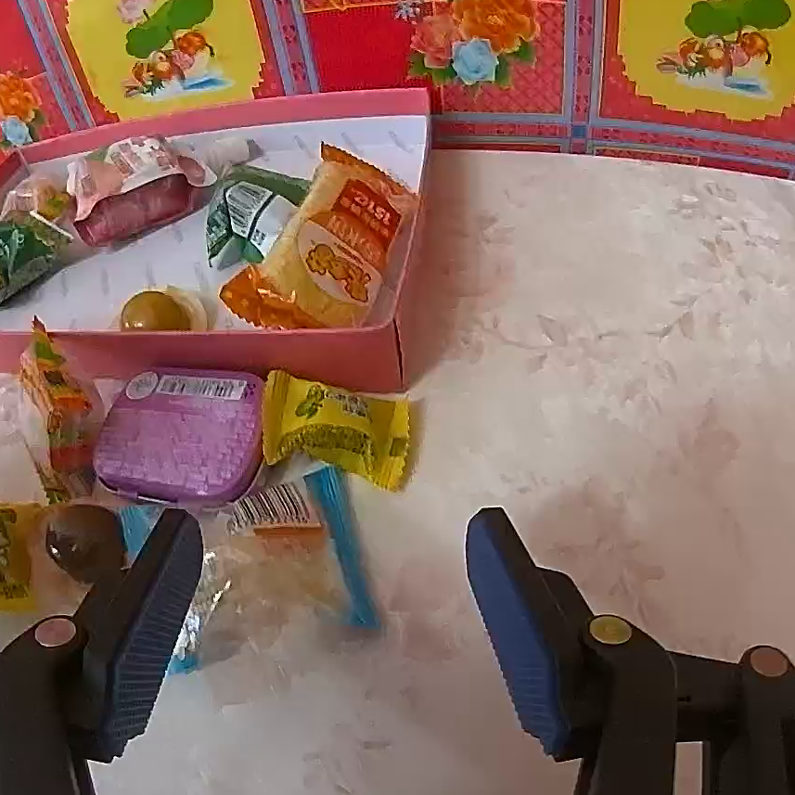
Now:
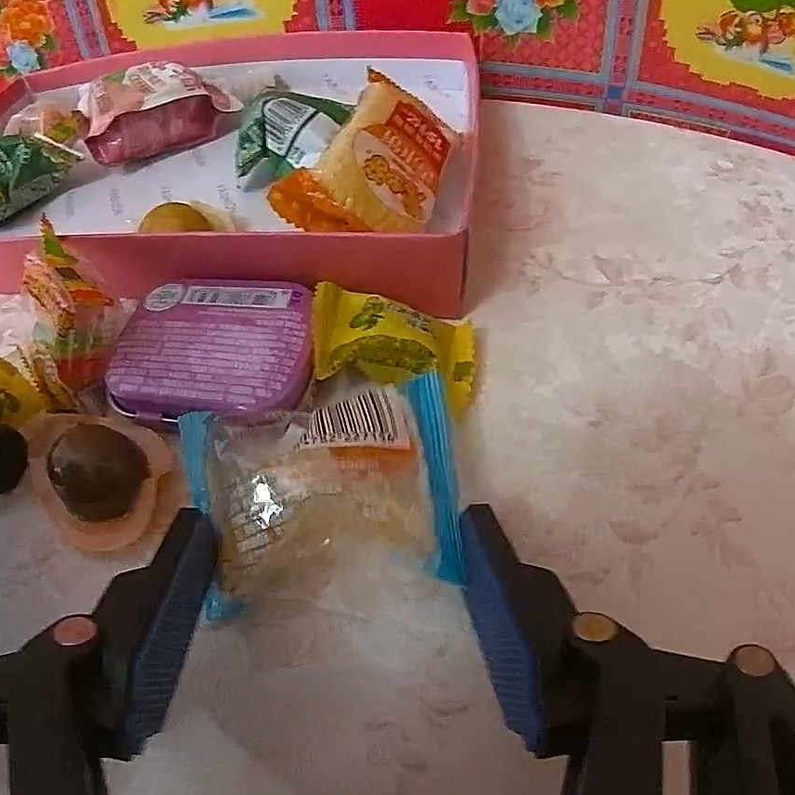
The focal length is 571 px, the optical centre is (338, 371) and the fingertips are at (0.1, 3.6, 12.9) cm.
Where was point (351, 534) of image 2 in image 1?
[283, 597]
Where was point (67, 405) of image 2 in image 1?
[58, 487]
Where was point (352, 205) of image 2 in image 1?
[296, 298]
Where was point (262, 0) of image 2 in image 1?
[229, 69]
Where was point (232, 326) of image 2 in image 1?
[195, 417]
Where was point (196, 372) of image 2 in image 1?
[163, 457]
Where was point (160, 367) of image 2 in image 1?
[135, 452]
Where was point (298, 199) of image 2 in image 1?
[248, 297]
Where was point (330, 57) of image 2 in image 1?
[298, 121]
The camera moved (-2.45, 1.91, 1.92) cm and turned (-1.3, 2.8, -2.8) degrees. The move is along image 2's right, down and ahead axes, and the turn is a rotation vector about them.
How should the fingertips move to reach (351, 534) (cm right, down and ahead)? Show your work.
Same point in image 1: (283, 597)
Lens distortion: small
Without the rotation = (283, 597) rotated by (1.3, -2.8, 2.8) degrees = (245, 580)
Shift in x = 245 − 351 = -106 px
Pixels from centre = 245 − 338 = -93 px
Depth = (focal length × move right − pixels from centre × move ahead) ÷ shift = (571 × (-2.45) − (-93) × 1.92) ÷ (-106) = (-1398.95 − (-178.56)) ÷ (-106) = -1220.39 ÷ (-106) = 11.5 cm
Right of the camera = (x − centre x) × depth ÷ focal length = (351 − 338) × 11.5 ÷ 571 = 0.3 cm
Down from the camera = (y − centre y) × depth ÷ focal length = (534 − 371) × 11.5 ÷ 571 = 3.3 cm
Offset = (right, down, depth) − fingertips = (0.3, 3.3, 11.5) − (0.1, 3.6, 12.9) = (0.2, -0.3, -1.4) cm
Between the fingers? yes
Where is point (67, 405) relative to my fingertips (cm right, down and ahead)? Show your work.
Same point in image 1: (58, 487)
Lens distortion: too large to triangulate
Depth ≈ 14.8 cm
Right of the camera ≈ -7.6 cm
Down from the camera ≈ 1.0 cm
Offset = (right, down, depth) − fingertips = (-7.6, 1.0, 14.8) − (0.1, 3.6, 12.9) = (-7.7, -2.6, 1.9) cm
Between the fingers? no
